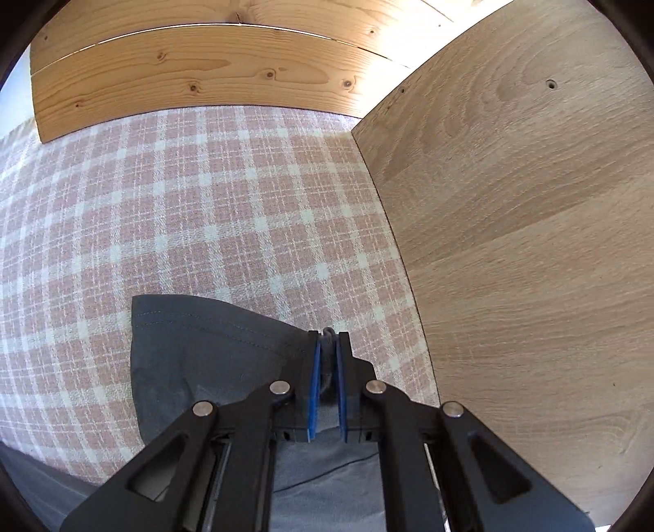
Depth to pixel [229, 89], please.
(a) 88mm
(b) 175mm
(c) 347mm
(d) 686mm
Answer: (b)
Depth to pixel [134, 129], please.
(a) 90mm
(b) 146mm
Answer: (b)
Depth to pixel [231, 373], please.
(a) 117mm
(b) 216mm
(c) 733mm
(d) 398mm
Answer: (a)
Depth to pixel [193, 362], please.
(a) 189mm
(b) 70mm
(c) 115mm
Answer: (c)
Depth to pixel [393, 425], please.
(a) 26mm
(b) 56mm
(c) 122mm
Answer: (b)
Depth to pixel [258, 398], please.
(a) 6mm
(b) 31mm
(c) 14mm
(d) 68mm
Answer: (d)
